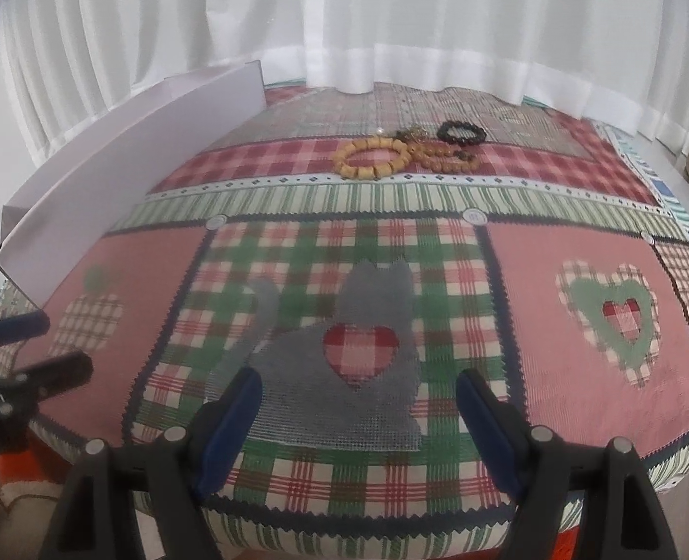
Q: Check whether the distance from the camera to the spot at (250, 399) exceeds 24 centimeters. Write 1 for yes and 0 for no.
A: 0
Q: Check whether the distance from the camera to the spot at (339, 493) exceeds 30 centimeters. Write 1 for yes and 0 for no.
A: 0
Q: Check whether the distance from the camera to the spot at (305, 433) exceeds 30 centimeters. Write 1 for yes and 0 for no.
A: 0
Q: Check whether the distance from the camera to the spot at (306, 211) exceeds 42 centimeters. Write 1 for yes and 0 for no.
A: 0
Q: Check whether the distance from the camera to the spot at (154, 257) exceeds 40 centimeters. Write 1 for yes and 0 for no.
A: 0
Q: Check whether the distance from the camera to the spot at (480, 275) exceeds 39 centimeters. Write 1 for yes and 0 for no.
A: 0
